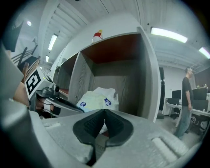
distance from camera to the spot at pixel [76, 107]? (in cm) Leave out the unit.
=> 12.9
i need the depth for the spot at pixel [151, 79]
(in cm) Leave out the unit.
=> 8.1
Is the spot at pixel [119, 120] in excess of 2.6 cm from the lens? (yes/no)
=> Yes
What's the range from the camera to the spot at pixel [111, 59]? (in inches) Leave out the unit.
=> 9.6
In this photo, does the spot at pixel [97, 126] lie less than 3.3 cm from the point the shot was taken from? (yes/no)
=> No
